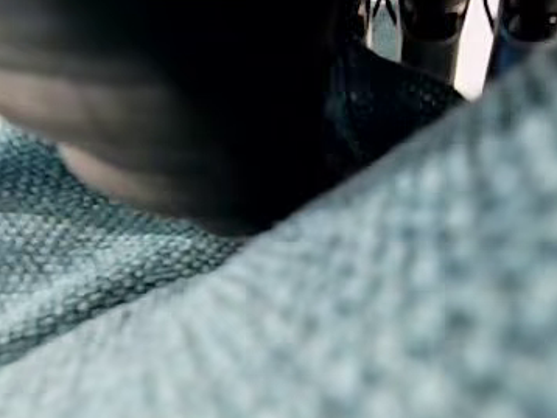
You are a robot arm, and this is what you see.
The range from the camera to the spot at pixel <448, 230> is 53 mm.
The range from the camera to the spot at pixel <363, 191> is 68 mm.
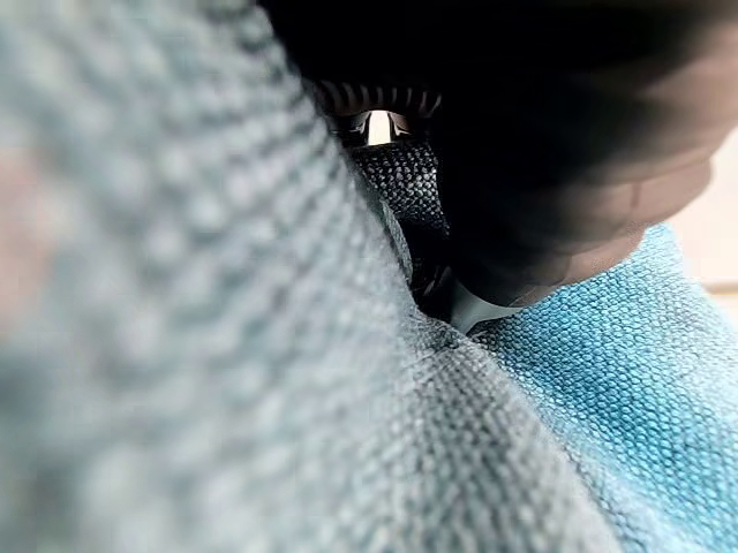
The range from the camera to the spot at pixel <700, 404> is 83 mm.
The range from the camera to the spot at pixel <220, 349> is 41 mm.
